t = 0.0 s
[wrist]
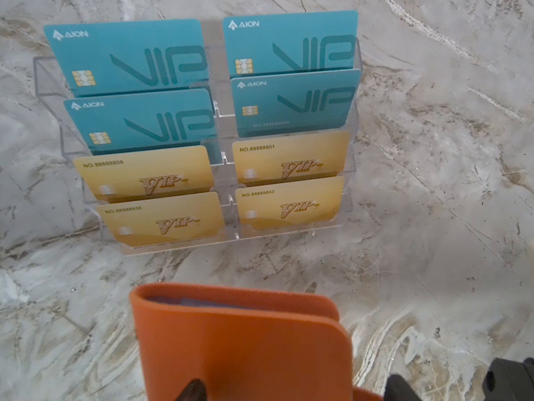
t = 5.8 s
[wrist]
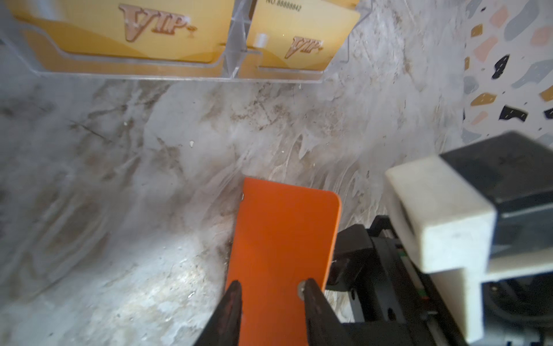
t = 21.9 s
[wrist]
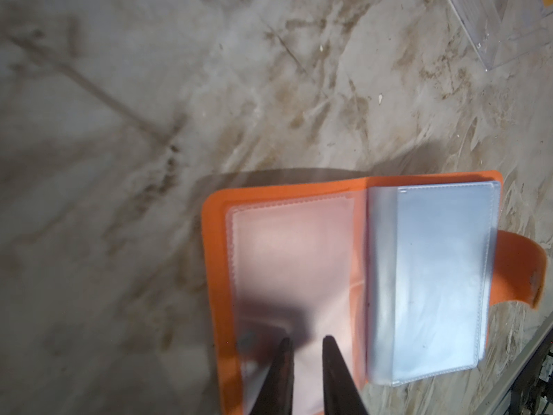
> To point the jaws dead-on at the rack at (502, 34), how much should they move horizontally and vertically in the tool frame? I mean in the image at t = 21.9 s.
Right: 0.143 meters, then up: 0.122 meters.
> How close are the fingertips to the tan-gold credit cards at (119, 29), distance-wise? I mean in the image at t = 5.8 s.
0.137 meters.
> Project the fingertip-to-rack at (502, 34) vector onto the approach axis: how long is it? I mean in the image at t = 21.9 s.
0.144 meters.
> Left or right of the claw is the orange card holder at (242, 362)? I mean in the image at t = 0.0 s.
Left.
